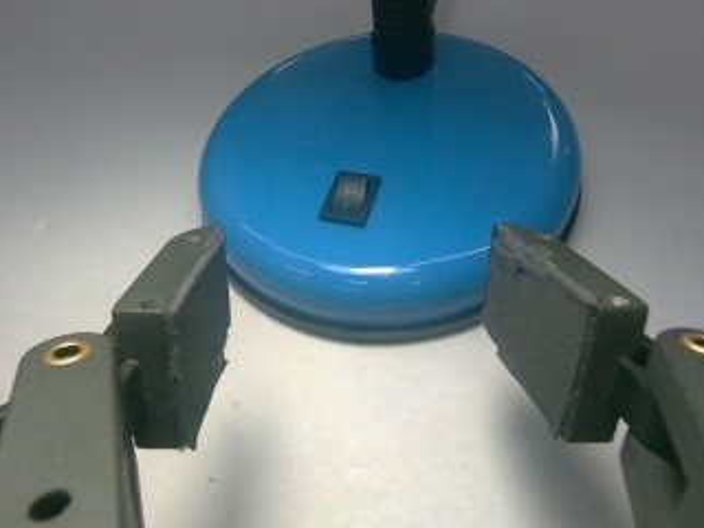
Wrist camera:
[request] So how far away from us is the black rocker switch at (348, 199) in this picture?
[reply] 15.3 cm
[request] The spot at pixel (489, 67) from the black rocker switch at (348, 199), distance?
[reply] 8.3 cm
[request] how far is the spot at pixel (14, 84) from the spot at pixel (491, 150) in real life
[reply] 26.9 cm
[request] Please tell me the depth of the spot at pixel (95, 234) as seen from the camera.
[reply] 19.1 cm
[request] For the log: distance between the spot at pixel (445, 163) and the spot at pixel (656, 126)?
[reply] 9.9 cm
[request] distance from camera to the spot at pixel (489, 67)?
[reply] 18.6 cm
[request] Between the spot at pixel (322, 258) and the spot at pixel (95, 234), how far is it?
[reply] 10.8 cm
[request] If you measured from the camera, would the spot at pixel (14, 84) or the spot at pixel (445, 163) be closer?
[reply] the spot at pixel (445, 163)
